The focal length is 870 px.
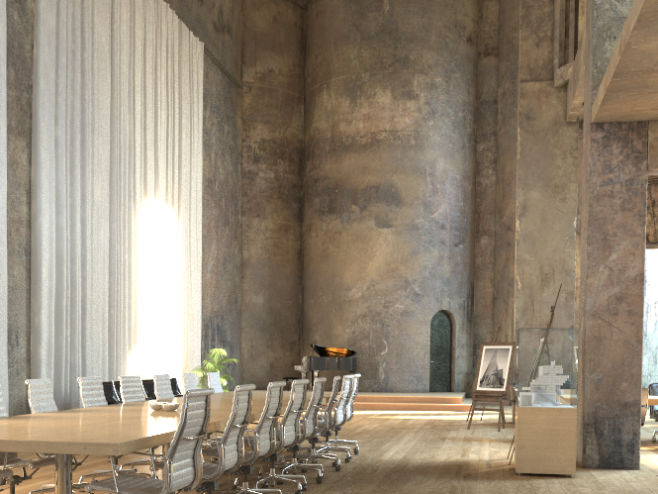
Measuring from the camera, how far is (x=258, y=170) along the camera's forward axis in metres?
25.5

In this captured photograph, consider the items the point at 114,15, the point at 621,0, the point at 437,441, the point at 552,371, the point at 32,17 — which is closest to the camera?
the point at 621,0

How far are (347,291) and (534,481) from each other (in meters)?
15.8

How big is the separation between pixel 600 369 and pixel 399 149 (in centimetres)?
1512

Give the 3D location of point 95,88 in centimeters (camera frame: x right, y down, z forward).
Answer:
(-407, -271, 1565)

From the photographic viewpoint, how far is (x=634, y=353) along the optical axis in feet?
32.0

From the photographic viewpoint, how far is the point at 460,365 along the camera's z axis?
24436 millimetres

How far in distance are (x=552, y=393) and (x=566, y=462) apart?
53.2 ft

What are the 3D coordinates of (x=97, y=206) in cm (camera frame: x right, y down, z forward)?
(-407, -70, 1545)

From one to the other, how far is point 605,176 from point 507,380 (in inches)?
227

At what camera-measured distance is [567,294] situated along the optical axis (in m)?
16.7

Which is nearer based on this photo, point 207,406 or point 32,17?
point 207,406

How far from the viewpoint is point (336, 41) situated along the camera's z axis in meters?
25.3

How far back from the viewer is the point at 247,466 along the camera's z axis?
21.8 feet

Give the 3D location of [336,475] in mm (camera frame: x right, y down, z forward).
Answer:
(89, 2343, 8753)

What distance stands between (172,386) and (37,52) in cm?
640

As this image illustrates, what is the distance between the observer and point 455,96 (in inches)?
989

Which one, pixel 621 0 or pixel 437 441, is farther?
pixel 437 441

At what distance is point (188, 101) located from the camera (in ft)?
67.0

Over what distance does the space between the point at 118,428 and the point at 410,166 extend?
19666 mm

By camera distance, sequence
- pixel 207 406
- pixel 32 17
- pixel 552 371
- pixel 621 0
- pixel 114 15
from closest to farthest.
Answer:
pixel 207 406 < pixel 621 0 < pixel 32 17 < pixel 114 15 < pixel 552 371

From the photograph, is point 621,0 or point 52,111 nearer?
point 621,0

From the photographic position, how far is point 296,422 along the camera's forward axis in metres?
7.75
